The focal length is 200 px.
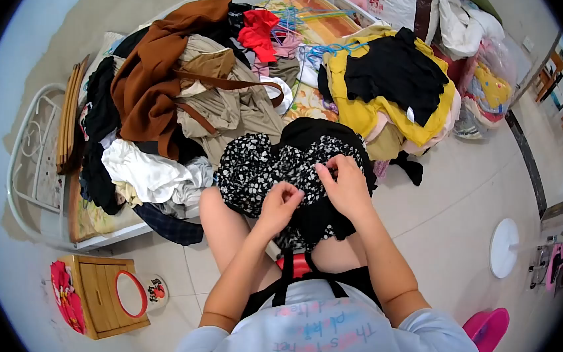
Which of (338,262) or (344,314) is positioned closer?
(344,314)

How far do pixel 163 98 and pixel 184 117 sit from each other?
8.2 cm

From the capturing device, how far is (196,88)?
1.580 feet

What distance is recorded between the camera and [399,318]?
239 mm

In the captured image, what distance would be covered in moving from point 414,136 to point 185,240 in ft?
2.950

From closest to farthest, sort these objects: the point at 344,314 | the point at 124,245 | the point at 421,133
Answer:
the point at 344,314 → the point at 421,133 → the point at 124,245

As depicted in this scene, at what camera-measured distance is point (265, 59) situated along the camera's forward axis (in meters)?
0.601

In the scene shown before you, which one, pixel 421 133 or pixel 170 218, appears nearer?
pixel 421 133

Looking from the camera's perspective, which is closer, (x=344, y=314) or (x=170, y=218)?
(x=344, y=314)

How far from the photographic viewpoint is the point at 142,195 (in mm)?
491

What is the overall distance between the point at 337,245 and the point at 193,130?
46.4 cm

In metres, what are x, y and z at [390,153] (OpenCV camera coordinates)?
(0.371, -0.073, 0.620)

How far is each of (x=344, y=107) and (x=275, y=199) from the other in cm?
35.3

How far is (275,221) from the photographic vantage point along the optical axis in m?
0.368

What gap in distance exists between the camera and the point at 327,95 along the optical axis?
0.620 metres

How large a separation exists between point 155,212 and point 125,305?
626 mm

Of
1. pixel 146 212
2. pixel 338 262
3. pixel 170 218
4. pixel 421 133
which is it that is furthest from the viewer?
pixel 170 218

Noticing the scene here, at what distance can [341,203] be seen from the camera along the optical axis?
329 mm

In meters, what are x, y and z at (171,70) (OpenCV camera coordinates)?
(-0.297, -0.281, 0.436)

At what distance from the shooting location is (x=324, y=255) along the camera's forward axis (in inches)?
17.79

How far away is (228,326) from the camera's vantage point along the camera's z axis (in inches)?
11.69

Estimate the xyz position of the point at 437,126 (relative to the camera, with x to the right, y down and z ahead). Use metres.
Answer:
(0.478, -0.150, 0.476)

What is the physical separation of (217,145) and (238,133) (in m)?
0.076
